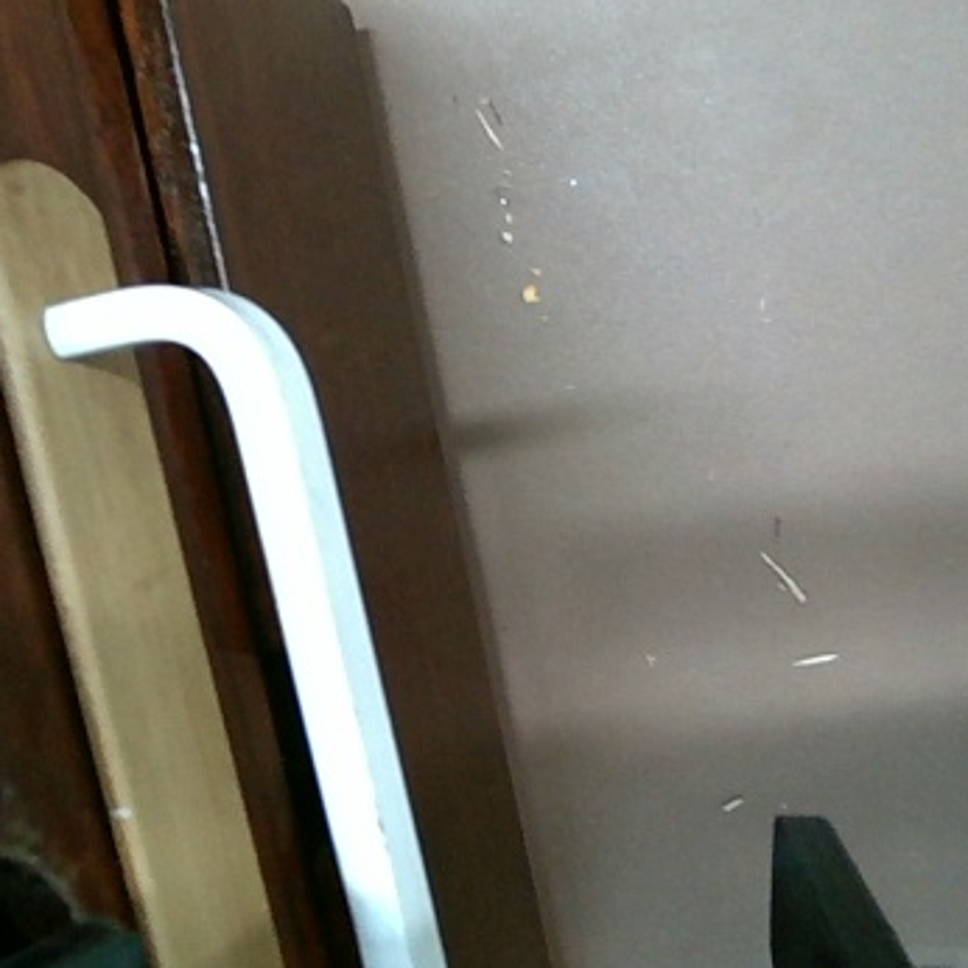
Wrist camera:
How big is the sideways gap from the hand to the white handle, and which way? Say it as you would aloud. left: three centimetres
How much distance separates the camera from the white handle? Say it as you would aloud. fourteen centimetres
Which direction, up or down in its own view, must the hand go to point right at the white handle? up
